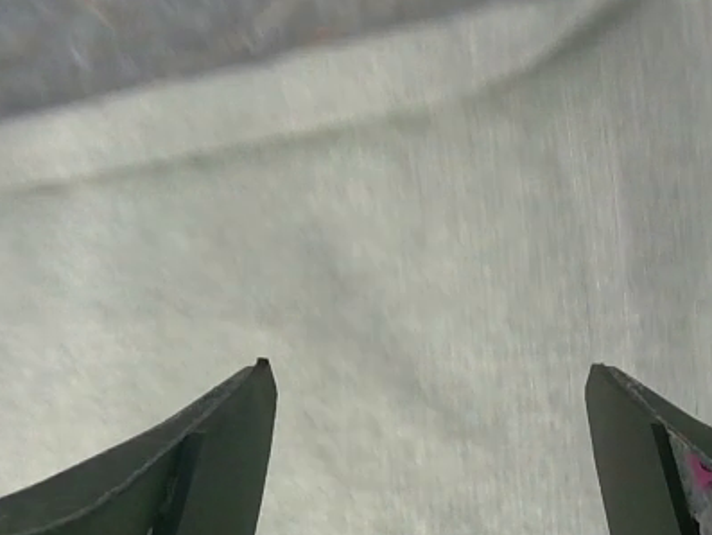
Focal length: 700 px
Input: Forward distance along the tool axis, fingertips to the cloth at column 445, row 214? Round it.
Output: 6 inches
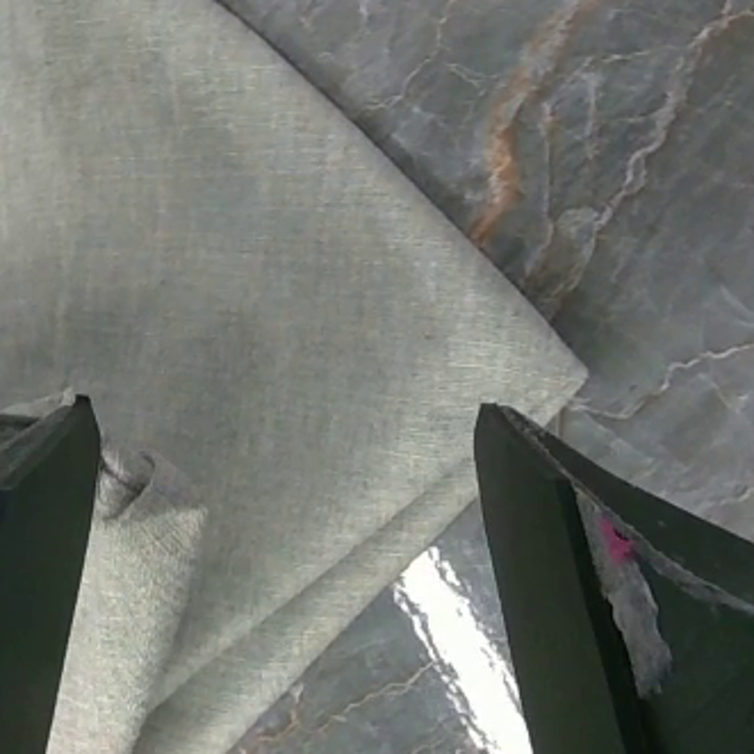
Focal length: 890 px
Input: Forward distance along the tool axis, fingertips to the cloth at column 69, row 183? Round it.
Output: 6 inches
